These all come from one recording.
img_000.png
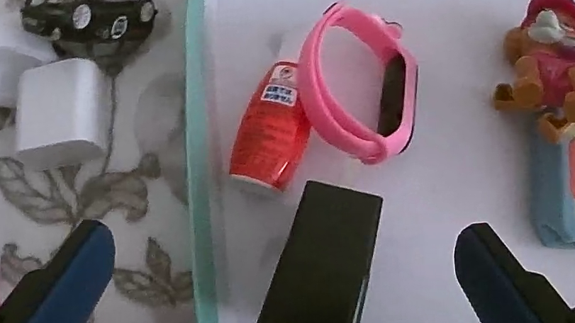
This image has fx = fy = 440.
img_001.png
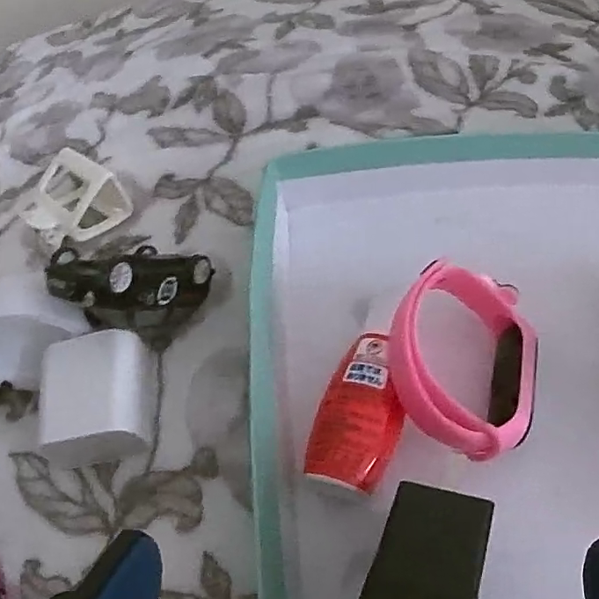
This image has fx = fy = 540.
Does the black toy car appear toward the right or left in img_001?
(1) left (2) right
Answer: 1
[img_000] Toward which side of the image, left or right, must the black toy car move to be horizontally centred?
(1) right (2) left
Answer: 1
